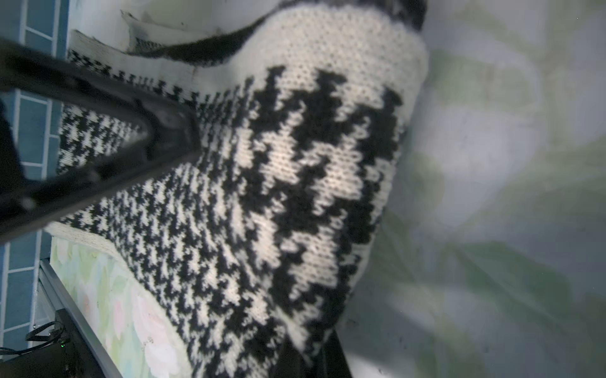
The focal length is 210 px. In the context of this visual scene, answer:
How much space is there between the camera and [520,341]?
0.08 m

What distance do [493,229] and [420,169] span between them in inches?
1.30

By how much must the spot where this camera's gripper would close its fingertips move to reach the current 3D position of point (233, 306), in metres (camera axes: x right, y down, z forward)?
(-0.040, 0.008, 0.022)

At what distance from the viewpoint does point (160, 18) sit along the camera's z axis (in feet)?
0.70

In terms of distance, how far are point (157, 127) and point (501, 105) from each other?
123 millimetres

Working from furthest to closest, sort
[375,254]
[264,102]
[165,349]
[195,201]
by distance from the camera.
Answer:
1. [165,349]
2. [195,201]
3. [375,254]
4. [264,102]

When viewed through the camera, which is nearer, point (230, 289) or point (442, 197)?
point (442, 197)

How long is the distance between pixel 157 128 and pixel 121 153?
0.01m

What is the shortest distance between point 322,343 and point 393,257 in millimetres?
49

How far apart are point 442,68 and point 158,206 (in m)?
0.20

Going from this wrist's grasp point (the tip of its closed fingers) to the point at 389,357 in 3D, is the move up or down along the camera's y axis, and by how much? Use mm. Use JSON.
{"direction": "down", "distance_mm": 20}

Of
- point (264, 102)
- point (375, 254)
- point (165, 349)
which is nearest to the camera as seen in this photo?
point (264, 102)

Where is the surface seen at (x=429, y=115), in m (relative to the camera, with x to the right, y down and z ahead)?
(0.054, -0.031, 0.091)

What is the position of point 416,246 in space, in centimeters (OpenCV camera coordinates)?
(4.9, 2.1, 9.3)

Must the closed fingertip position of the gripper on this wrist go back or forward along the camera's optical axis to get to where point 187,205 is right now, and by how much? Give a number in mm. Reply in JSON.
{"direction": "forward", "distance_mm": 50}

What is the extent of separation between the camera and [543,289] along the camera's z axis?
0.239 ft

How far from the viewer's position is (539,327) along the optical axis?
7.3 centimetres

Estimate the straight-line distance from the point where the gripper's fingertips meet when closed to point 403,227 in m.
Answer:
0.06

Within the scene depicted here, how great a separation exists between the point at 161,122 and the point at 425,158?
0.10 m

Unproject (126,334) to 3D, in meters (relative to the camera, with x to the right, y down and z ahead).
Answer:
(-0.205, 0.151, 0.244)

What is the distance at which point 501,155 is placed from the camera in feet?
0.26

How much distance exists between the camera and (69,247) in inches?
14.62

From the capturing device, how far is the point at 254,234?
0.09m

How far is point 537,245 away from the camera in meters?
0.07

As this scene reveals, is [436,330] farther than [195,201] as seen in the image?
No

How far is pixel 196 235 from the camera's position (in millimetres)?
140

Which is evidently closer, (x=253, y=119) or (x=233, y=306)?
(x=253, y=119)
